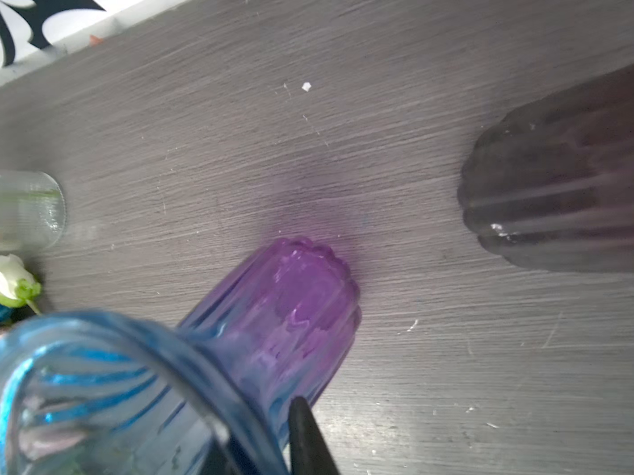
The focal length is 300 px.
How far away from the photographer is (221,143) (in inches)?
11.07

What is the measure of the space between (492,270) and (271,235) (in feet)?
0.585

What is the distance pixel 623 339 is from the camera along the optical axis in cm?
24.3

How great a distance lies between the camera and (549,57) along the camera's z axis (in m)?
0.242

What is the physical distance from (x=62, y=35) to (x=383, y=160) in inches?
15.60

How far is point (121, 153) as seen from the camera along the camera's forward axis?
0.300 m

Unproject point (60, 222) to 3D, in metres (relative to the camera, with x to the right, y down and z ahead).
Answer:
(-0.306, -0.016, 0.315)

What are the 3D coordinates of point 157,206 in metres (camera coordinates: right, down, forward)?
(-0.170, -0.031, 0.295)

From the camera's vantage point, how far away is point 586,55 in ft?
0.783

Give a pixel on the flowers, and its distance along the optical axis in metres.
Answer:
(8, 279), 0.291 metres

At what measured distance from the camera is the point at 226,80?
278mm

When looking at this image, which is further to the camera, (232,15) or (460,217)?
(232,15)

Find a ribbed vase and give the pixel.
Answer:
(278, 322)

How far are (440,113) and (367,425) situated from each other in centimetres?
25.1

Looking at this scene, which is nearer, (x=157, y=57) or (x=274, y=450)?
(x=274, y=450)

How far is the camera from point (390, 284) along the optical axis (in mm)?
264

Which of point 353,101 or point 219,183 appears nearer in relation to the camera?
point 353,101

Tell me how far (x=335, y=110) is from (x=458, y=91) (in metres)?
0.093

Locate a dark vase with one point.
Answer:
[593,191]

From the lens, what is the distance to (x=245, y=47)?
27.4 cm
